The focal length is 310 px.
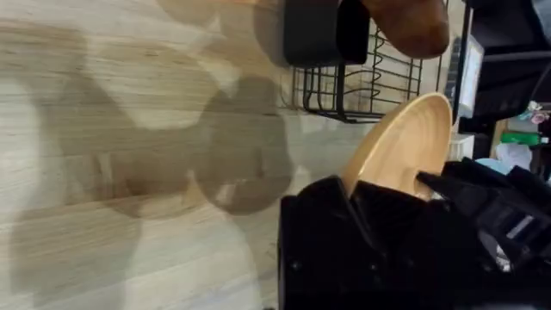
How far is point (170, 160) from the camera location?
35.5cm

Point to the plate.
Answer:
(400,146)

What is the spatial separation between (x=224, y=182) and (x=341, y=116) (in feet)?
0.578

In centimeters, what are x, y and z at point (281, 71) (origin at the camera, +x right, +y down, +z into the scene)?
(1.3, -12.4, 44.7)

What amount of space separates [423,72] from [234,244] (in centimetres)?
59.9

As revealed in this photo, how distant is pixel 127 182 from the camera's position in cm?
32.6

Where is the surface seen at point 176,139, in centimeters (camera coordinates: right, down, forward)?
(-10.9, -2.2, 35.6)

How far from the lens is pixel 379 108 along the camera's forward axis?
62.9 centimetres

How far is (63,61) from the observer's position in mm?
277

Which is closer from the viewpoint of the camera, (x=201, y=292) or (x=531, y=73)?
(x=201, y=292)

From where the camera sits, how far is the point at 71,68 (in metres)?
0.281

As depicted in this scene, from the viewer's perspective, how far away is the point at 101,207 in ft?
1.025

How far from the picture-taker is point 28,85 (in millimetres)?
263

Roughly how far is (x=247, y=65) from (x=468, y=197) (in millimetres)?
289

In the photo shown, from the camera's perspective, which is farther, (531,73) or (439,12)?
(531,73)

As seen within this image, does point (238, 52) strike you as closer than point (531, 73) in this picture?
Yes

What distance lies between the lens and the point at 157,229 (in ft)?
1.164

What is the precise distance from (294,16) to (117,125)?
0.768 ft
